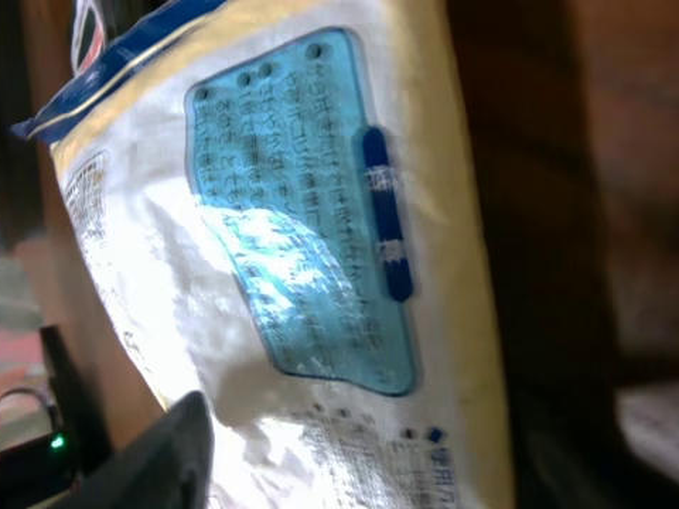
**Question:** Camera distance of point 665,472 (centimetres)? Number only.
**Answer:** 7.7

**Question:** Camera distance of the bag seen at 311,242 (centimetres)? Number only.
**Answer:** 7.3

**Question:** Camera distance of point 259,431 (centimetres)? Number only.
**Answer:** 9.3

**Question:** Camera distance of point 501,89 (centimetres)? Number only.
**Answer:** 8.7

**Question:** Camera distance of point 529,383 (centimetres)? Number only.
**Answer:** 9.3

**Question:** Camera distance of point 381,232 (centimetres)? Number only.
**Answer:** 6.8

